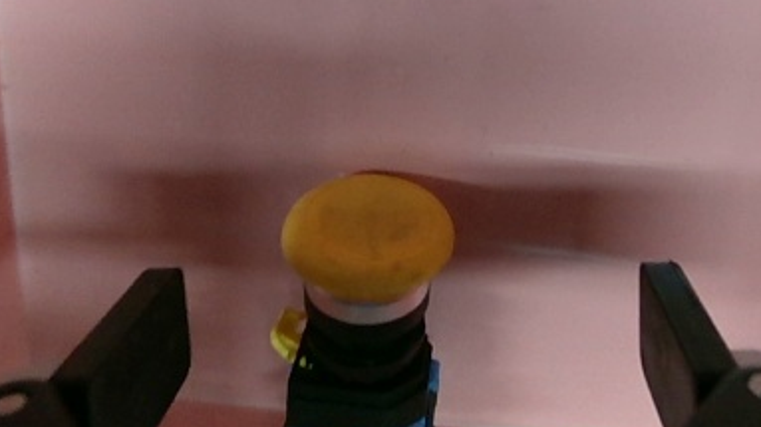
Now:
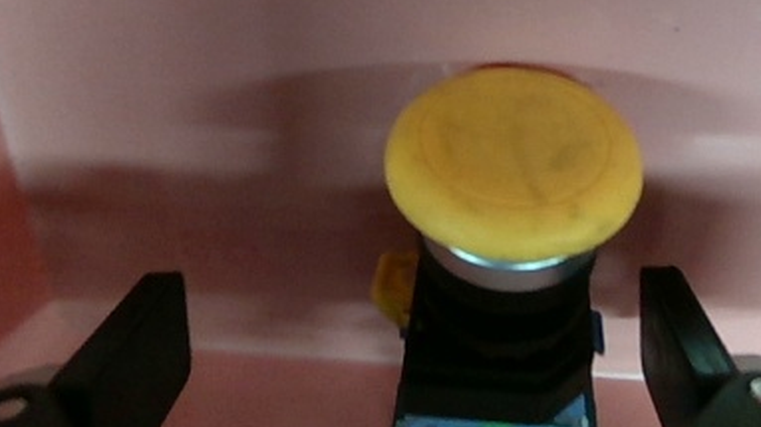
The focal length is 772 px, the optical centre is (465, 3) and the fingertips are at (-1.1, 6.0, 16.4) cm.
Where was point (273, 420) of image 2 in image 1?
out of view
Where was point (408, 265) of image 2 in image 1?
[298, 317]
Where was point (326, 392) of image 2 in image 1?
out of view
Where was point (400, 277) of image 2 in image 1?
[291, 326]
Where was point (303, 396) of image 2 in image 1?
out of view
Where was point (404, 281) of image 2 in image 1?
[294, 329]
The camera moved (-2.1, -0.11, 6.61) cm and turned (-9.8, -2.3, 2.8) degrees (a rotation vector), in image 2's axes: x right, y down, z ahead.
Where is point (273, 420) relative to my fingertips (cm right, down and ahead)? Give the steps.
Match in image 1: out of view, so can't triangulate
Depth by eye ≈ 16.2 cm
Right of the camera ≈ -4.1 cm
Down from the camera ≈ 8.9 cm
Offset = (right, down, depth) - fingertips = (-4.1, 8.9, 16.2) - (-1.1, 6.0, 16.4) = (-3.0, 2.9, -0.2) cm
Between the fingers? no
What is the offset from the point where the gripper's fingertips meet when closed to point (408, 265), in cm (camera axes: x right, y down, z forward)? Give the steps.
Match in image 1: (298, 317)
Lens distortion: small
Without the rotation = (298, 317) rotated by (9.8, 2.3, -2.8) degrees = (350, 177)
Parallax in y = 177 - 265 = -88 px
Pixels from centre = 177 - 3 = 174 px
Depth = (focal length × move down - pixels from centre × move ahead) / parallax = (772 × (-0.11) - 174 × 6.61) / (-88) = (-84.92 - 1150.14) / (-88) = -1235.06 / (-88) = 14.0 cm
Right of the camera = (x - centre x) × depth / focal length = (408 - 465) × 14.0 / 772 = -1.0 cm
Down from the camera = (y - centre y) × depth / focal length = (265 - 3) × 14.0 / 772 = 4.8 cm
Offset = (right, down, depth) - fingertips = (-1.0, 4.8, 14.0) - (-1.1, 6.0, 16.4) = (0.1, -1.2, -2.4) cm
Between the fingers? maybe
